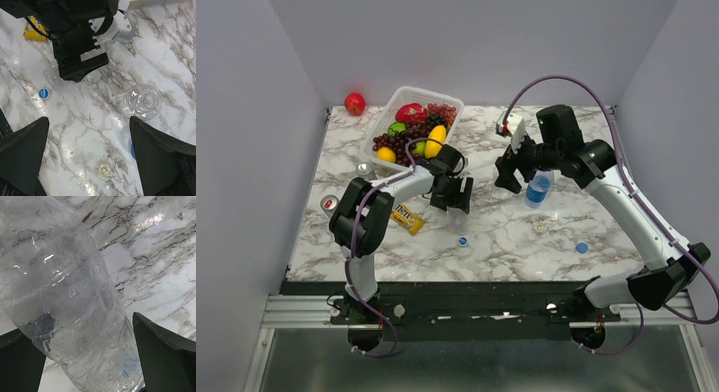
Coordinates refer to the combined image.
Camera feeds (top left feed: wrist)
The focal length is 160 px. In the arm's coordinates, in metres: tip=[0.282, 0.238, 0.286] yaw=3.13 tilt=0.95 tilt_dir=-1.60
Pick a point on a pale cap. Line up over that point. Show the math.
Pale cap: at (104, 169)
Going straight down, the gripper lands at: (89, 114)
Error right in the picture ≈ 0.037 m
Error up in the picture ≈ -0.141 m
Picture right, in the arm's axes = (cos(yaw), sin(yaw)) = (cos(3.13), sin(3.13)) = (-1.000, 0.012)
Picture up, in the arm's axes = (-sin(yaw), cos(yaw)) = (-0.012, -1.000)
Move = error right × picture right + error up × picture up = 0.037 × (-1.000, 0.012) + (-0.141) × (-0.012, -1.000) = (-0.035, 0.141) m
New position = tip + move = (0.282, 0.238) + (-0.035, 0.141) = (0.247, 0.379) m
Distance to move = √((-0.035)² + 0.141²) = 0.145 m
Lined up before moving (within 0.02 m)? 0.145 ≥ 0.02, so no
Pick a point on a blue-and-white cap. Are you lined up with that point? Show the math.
Blue-and-white cap: at (43, 93)
Going straight down, the gripper lands at: (89, 114)
Error right in the picture ≈ -0.116 m
Error up in the picture ≈ 0.056 m
Picture right, in the arm's axes = (cos(yaw), sin(yaw)) = (cos(3.13), sin(3.13)) = (-1.000, 0.012)
Picture up, in the arm's axes = (-sin(yaw), cos(yaw)) = (-0.012, -1.000)
Move = error right × picture right + error up × picture up = -0.116 × (-1.000, 0.012) + 0.056 × (-0.012, -1.000) = (0.115, -0.057) m
New position = tip + move = (0.282, 0.238) + (0.115, -0.057) = (0.397, 0.181) m
Distance to move = √(0.115² + (-0.057)²) = 0.128 m
Lined up (within 0.02 m)? 0.128 ≥ 0.02, so no
